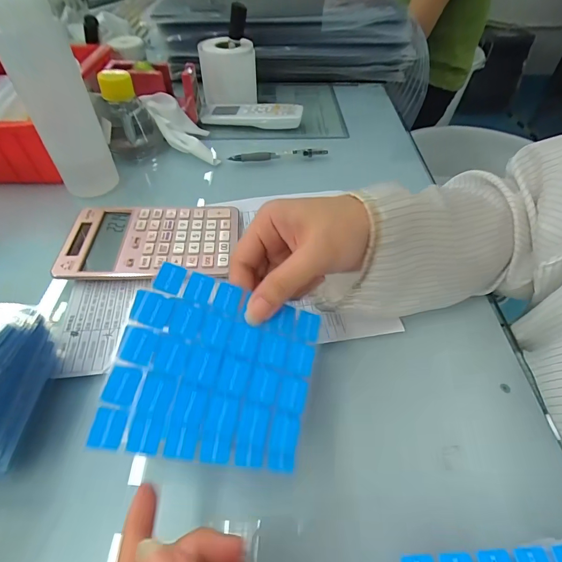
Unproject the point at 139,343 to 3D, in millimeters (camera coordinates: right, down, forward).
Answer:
(-82, 36, 206)

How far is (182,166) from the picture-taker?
51.9cm

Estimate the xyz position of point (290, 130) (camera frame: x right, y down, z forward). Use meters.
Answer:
(0.015, -0.235, 0.551)

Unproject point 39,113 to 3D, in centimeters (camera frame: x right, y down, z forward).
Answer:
(-25.7, -17.9, 37.6)

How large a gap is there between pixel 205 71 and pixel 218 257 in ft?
1.284

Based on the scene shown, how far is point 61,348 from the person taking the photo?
11.64 inches

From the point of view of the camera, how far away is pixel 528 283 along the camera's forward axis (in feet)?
1.023

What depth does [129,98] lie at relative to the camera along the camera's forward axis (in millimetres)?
478

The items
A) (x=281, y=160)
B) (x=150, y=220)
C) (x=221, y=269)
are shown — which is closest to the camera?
(x=221, y=269)

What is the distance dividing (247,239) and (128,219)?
0.219 metres

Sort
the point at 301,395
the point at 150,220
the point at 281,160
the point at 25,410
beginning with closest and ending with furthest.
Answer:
1. the point at 301,395
2. the point at 25,410
3. the point at 150,220
4. the point at 281,160

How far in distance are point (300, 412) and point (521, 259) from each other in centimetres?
24.1

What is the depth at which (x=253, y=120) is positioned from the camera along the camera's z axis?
0.549 metres

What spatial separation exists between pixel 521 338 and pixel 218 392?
26.5 centimetres

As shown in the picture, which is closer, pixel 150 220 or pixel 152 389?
pixel 152 389

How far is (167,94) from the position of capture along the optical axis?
51.9cm

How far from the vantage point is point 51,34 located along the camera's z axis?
1.101 feet

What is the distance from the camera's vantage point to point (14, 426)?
0.760 feet

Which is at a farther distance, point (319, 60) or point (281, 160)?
point (319, 60)

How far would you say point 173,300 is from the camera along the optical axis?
0.220 m

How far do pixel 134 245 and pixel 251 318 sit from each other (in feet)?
0.659

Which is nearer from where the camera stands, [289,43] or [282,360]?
[282,360]

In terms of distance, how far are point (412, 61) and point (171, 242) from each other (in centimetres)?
57.8
